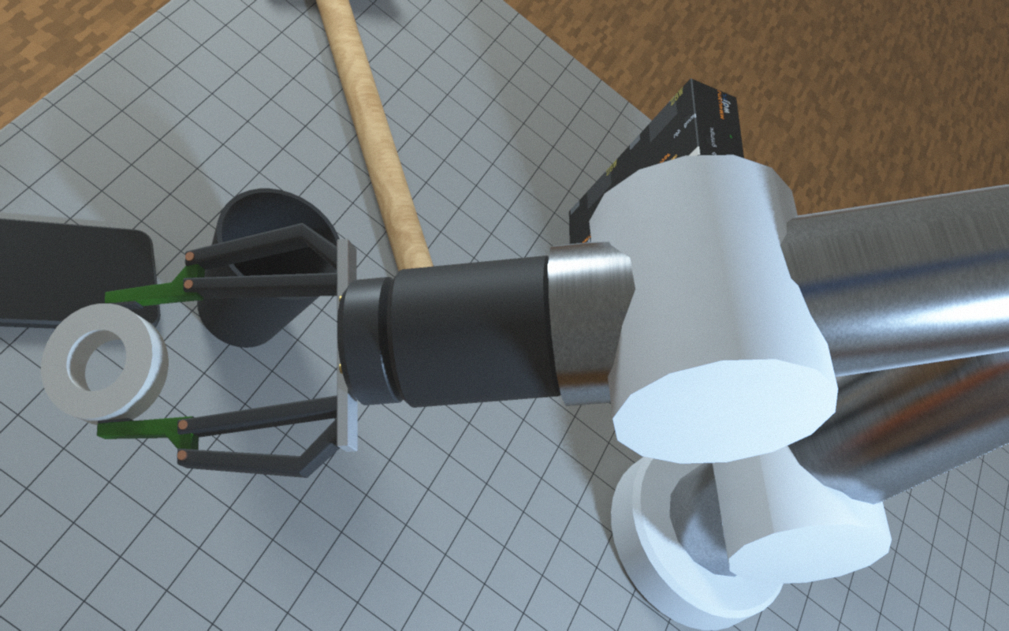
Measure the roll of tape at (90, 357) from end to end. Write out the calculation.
Real size ≈ 6.3 cm
Edge pixels: (49, 337), (159, 392)
Size in the image = √((159 - 49)² + (392 - 337)²) = 123 px
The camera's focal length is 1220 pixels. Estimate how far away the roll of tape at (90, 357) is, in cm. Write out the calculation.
Depth = focal length × real size / size in the image = 1220 × 6.3 / 123 = 62.5 cm
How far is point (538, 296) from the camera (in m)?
0.556
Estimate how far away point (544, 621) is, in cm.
78.5
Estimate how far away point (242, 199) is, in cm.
73.8
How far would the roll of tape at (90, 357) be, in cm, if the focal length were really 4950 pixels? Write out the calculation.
Depth = focal length × real size / size in the image = 4950 × 6.3 / 123 = 253.5 cm
